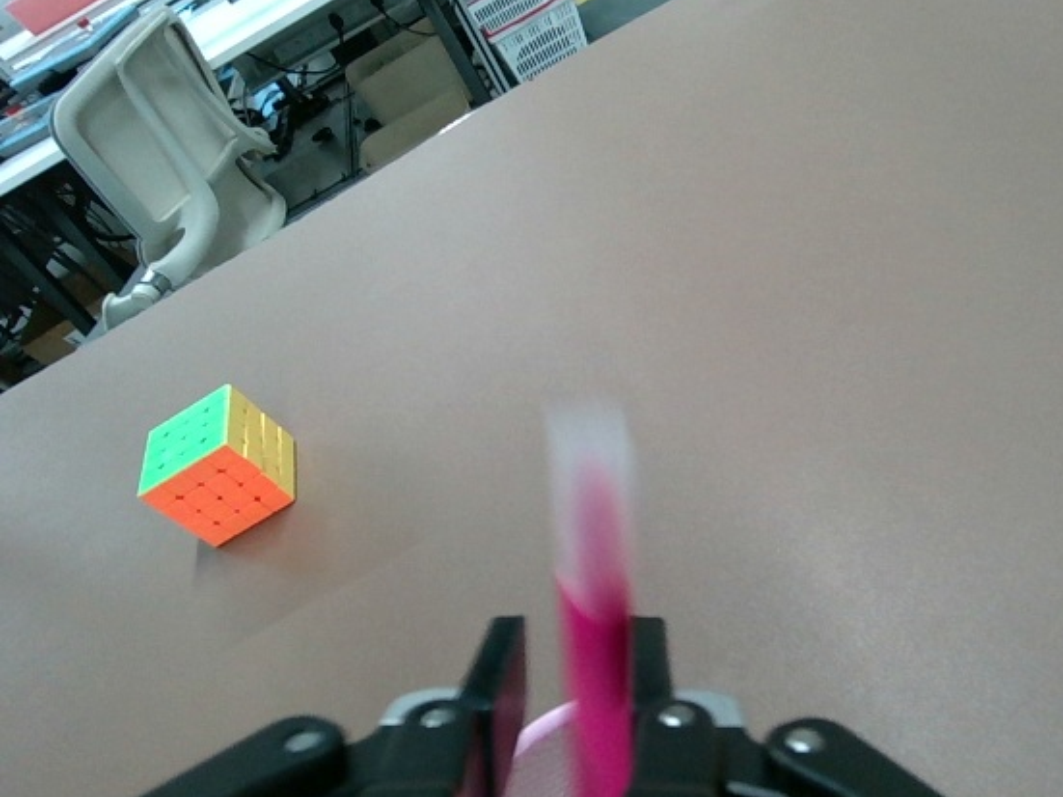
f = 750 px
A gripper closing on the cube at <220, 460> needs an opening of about 8.7 centimeters.
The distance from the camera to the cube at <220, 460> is 41.9 centimeters.
